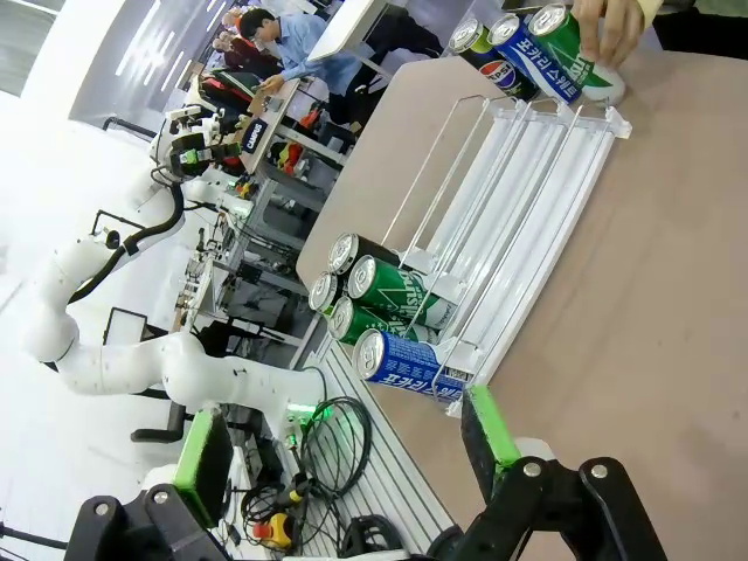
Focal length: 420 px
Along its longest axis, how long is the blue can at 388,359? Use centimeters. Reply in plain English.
Based on the photo, the length of the blue can at 388,359 is estimated at 12.7 centimeters.
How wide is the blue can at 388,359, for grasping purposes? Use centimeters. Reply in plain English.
The real-world width of the blue can at 388,359 is close to 4.7 centimeters.
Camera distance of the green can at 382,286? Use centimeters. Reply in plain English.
The green can at 382,286 lies at roughly 45.9 centimeters from the camera.
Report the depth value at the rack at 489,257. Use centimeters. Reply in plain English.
Seen from the camera, the rack at 489,257 lies at a depth of 50.8 centimeters.
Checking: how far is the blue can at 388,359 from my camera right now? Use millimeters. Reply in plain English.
From where the picture was taken, the blue can at 388,359 is about 396 millimeters away.
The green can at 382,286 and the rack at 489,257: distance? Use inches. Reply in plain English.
The distance separating the green can at 382,286 and the rack at 489,257 is roughly 5.7 inches.
